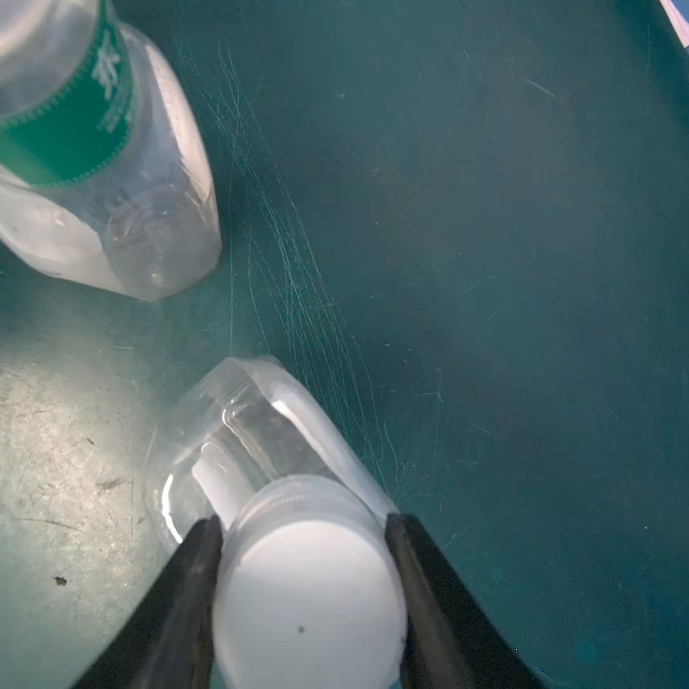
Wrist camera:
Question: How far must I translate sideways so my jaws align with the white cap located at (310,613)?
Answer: right: 3 mm

